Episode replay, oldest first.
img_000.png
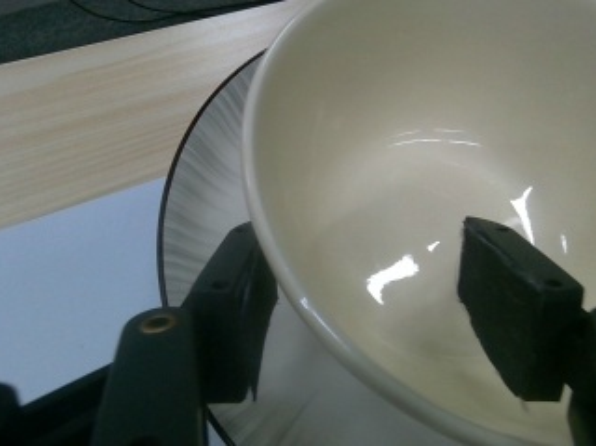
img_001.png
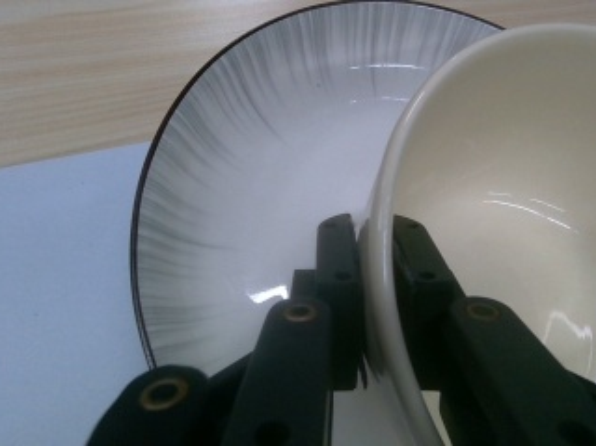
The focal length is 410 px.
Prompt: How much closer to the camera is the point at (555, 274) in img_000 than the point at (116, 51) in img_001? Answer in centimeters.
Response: 12.2 centimetres.

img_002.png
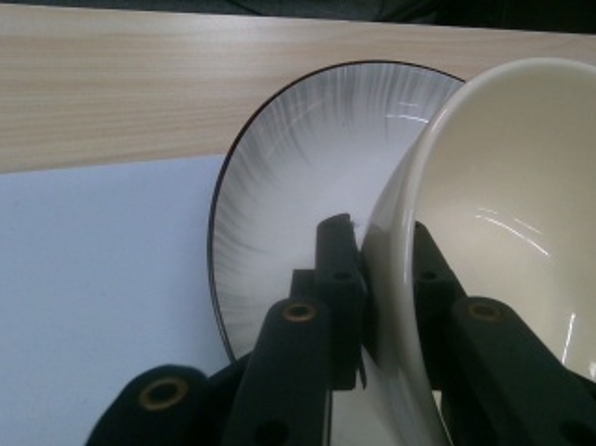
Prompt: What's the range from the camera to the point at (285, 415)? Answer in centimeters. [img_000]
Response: 11.2 centimetres.

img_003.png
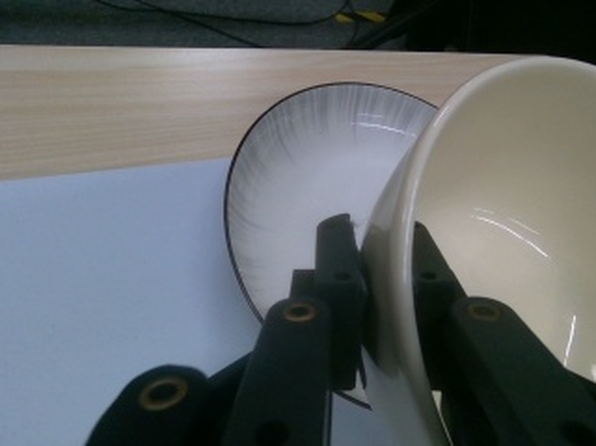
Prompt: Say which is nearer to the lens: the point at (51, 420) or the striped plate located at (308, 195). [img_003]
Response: The point at (51, 420).

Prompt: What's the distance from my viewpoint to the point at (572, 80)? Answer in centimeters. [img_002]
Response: 9.5 centimetres.

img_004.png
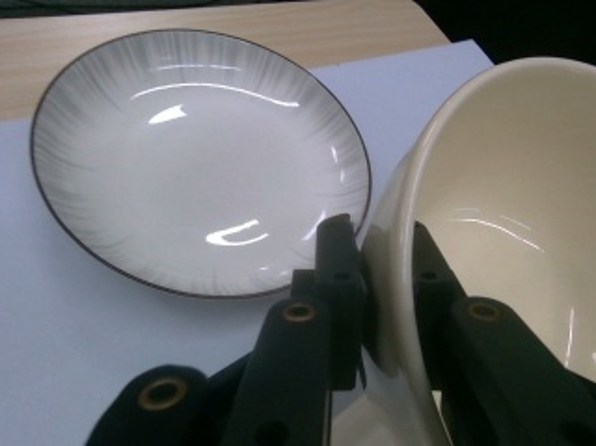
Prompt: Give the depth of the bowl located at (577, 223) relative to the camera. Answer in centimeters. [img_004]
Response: 12.2 centimetres.

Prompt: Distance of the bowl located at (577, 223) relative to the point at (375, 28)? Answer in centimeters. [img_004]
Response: 35.7 centimetres.

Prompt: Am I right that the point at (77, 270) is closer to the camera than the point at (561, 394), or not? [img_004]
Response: No.

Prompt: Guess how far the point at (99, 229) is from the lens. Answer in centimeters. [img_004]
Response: 20.1 centimetres.

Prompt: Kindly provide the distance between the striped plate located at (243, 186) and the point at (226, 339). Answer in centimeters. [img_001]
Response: 4.8 centimetres.

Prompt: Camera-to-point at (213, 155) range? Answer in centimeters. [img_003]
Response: 24.9 centimetres.

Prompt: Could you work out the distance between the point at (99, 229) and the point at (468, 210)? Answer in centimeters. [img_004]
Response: 16.7 centimetres.

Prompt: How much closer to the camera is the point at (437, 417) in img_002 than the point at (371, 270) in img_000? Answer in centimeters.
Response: 5.3 centimetres.

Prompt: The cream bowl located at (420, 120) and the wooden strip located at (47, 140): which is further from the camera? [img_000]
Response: The wooden strip.

